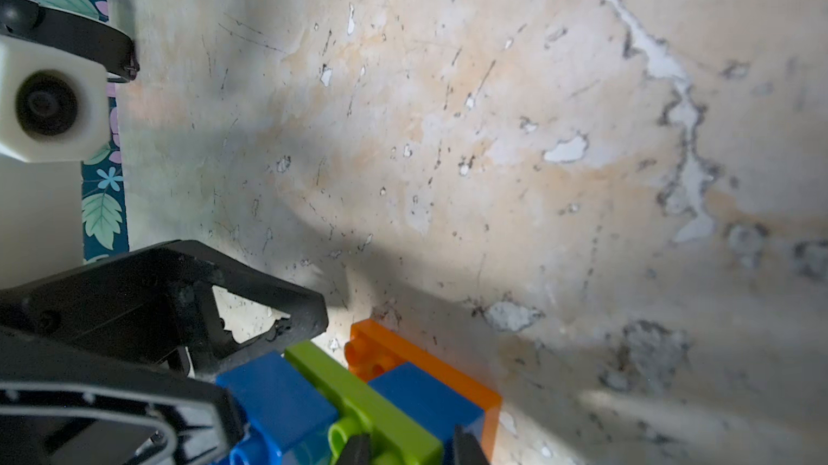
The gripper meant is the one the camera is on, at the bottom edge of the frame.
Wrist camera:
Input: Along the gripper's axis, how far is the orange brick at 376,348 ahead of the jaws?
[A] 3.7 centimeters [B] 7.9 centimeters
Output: [A] 3.7 centimeters
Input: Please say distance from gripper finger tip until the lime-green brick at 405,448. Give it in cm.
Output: 1.3 centimeters
